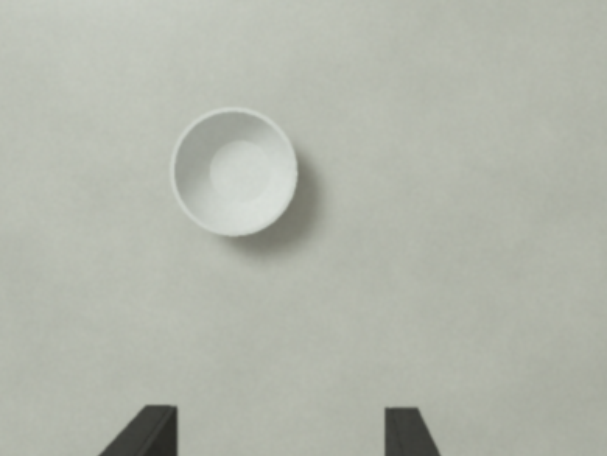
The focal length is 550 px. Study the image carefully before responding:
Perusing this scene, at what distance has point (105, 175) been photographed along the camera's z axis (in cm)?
43.8

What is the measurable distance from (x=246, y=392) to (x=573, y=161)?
31.0 cm

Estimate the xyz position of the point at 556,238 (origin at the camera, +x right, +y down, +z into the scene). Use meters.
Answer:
(0.192, 0.008, 0.414)

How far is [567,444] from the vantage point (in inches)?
16.89

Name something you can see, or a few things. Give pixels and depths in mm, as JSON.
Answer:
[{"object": "bowl", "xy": [234, 171], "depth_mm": 425}]

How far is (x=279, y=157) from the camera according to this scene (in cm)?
41.4

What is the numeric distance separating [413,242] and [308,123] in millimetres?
121

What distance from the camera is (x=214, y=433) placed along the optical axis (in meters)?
0.452

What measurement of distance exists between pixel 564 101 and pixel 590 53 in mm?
40

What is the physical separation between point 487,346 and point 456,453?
89 millimetres

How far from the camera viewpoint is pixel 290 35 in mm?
415

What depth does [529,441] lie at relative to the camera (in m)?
0.431

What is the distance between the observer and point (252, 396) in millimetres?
446

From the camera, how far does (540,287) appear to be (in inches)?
16.48

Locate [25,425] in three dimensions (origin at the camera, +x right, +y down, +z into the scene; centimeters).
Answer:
(-22.7, 16.1, 46.4)
